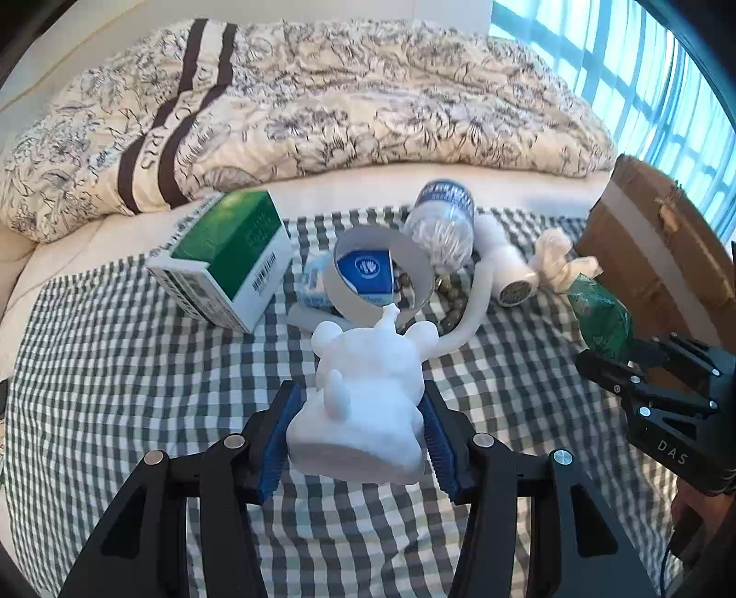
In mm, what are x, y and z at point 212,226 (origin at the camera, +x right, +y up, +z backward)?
(-102, 63, -176)

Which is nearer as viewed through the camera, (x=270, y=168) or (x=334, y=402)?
(x=334, y=402)

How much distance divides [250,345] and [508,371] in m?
0.199

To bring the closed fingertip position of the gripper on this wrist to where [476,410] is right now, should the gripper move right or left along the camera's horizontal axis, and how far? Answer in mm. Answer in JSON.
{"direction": "right", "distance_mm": 83}

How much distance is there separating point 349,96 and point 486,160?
23.0cm

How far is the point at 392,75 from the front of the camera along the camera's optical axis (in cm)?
43.5

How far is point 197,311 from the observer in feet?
0.677

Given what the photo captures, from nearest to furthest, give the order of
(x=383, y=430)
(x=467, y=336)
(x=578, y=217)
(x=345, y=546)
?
(x=383, y=430)
(x=345, y=546)
(x=467, y=336)
(x=578, y=217)

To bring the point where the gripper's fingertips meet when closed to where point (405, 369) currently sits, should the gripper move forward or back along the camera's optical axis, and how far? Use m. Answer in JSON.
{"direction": "back", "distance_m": 0.039}

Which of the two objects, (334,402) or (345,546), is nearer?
(334,402)

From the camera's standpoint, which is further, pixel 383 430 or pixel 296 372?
pixel 296 372

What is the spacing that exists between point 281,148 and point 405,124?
6.53 inches

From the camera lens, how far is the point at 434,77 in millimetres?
415

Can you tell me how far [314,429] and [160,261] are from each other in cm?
17.3

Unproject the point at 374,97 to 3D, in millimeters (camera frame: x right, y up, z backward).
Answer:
(27, 324, -329)

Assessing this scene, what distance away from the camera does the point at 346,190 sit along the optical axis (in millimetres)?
326

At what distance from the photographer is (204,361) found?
0.198 meters

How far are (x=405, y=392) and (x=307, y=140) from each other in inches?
13.42

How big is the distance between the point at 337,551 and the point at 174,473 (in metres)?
0.126

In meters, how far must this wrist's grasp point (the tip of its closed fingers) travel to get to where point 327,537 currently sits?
0.100

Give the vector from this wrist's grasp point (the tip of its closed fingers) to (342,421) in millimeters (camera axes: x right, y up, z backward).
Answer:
(-4, 6, 57)

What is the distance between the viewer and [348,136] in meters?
0.311

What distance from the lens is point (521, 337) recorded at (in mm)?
211

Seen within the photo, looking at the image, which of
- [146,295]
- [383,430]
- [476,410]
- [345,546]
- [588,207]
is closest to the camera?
[383,430]

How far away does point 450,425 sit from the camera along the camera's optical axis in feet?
0.258

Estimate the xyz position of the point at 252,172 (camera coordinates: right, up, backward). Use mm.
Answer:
(-137, 188, -321)

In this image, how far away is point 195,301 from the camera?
0.189 m
